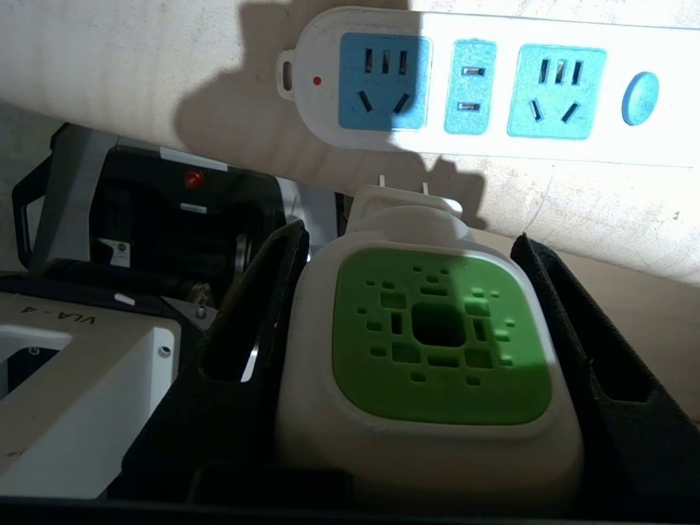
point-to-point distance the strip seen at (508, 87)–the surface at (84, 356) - 371 mm
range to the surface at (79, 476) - 353 mm
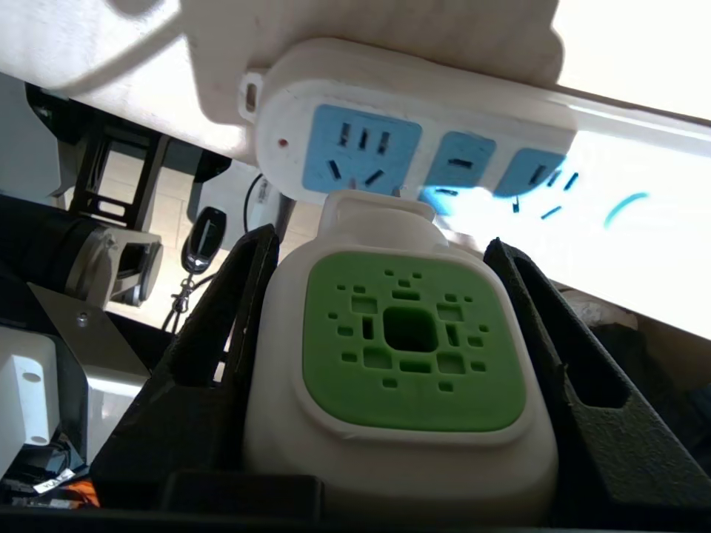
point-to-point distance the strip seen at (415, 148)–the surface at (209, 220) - 300 mm
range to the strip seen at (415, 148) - 167 mm
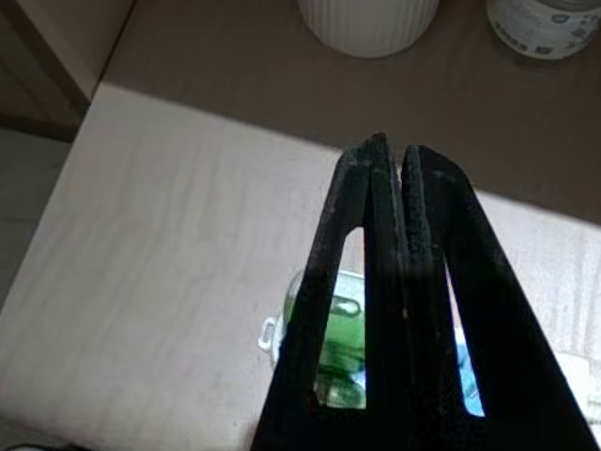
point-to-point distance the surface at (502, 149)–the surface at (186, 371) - 229 mm
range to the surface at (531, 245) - 462 mm
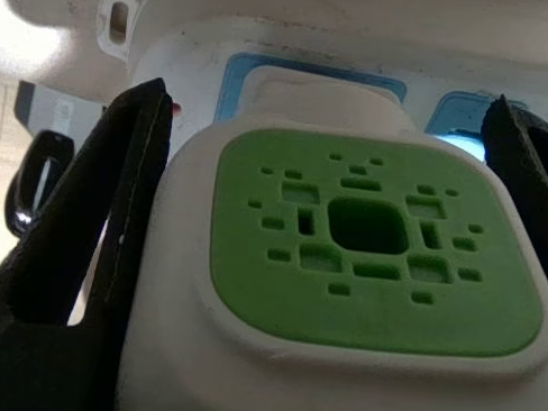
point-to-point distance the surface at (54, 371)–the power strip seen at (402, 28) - 96 mm
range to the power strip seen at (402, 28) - 140 mm
